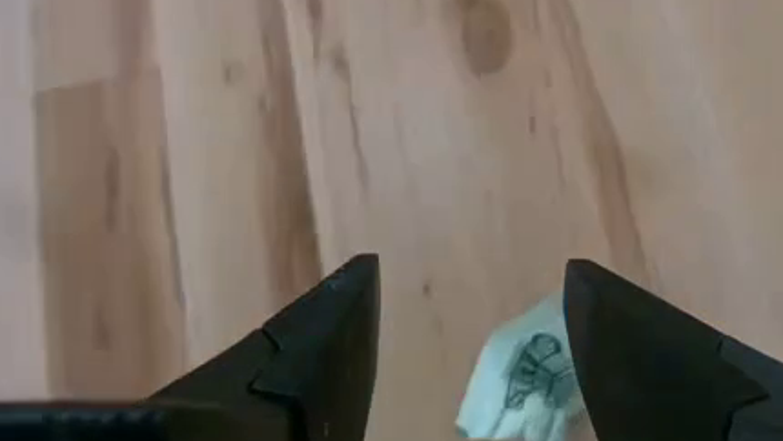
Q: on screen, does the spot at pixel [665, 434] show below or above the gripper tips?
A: below
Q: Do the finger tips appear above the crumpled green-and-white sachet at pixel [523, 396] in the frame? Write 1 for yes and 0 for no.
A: 1
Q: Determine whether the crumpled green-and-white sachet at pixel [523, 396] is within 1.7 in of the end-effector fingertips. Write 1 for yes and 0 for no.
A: 0
